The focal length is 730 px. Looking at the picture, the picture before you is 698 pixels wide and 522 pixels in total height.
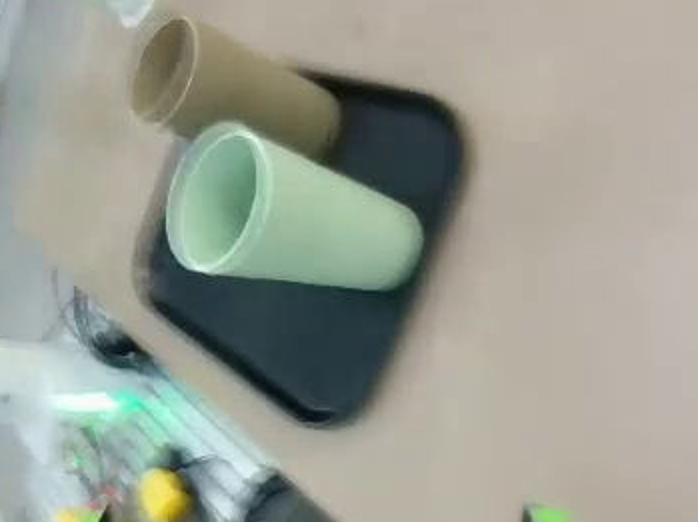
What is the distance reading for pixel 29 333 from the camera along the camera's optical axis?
277.1 centimetres

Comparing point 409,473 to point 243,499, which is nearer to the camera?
point 409,473

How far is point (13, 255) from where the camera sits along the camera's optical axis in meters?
3.05

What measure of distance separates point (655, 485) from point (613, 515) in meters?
0.03

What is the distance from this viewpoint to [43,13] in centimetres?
343.3

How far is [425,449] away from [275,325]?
18.0 cm

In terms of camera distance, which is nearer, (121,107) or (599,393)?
(599,393)

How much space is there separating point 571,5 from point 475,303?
217mm

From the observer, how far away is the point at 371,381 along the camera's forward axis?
50.8cm

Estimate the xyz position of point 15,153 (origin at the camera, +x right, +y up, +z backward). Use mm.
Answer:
(-1626, 554, -3285)

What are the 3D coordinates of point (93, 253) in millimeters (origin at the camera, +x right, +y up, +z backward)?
(-304, 12, -830)

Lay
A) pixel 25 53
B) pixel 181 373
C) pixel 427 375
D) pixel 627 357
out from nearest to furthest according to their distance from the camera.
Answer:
pixel 627 357 → pixel 427 375 → pixel 181 373 → pixel 25 53

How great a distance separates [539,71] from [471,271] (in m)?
0.15

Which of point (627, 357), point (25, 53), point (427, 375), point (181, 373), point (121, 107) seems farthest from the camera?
point (25, 53)

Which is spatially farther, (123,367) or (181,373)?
(123,367)

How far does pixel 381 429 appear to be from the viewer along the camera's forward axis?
1.676 ft

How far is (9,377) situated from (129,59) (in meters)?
0.44

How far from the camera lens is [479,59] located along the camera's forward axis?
51.3 centimetres

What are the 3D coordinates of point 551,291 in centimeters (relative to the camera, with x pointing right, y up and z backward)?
(12.7, -1.8, -44.4)

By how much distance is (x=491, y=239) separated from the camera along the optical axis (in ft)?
1.58

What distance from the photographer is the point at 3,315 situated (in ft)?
9.81

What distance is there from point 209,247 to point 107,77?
0.56 m

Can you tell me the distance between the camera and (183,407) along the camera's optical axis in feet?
2.91
